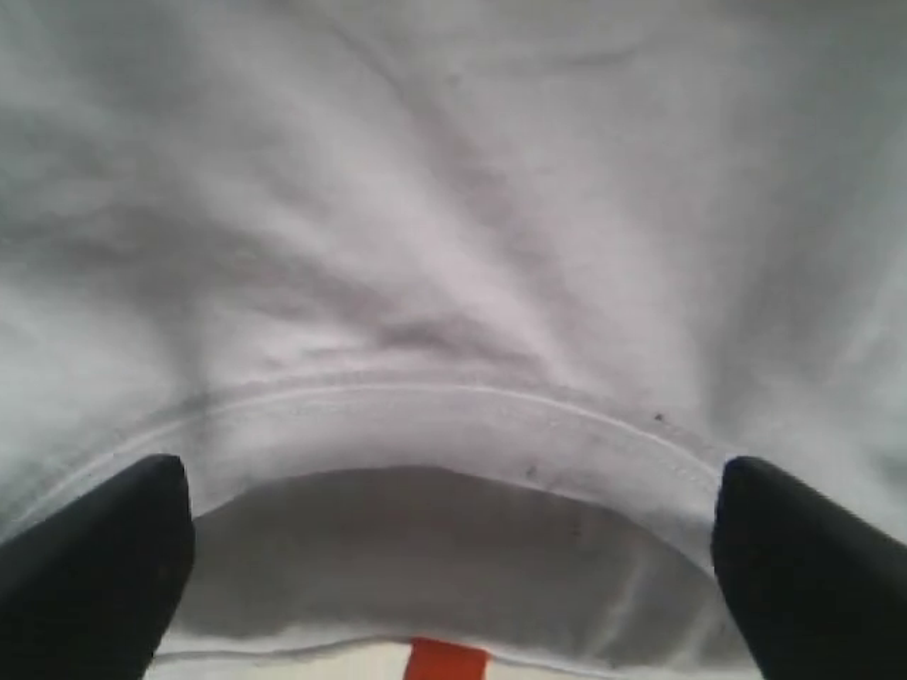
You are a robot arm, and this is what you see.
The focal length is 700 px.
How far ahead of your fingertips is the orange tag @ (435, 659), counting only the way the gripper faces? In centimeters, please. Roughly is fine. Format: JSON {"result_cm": 2}
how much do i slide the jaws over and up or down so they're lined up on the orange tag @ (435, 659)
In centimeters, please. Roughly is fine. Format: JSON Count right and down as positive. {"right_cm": 0, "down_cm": 6}
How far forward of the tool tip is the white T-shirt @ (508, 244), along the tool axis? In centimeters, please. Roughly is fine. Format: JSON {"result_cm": 4}
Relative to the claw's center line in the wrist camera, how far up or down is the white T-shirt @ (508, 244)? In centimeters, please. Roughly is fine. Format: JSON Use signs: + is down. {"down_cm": -4}
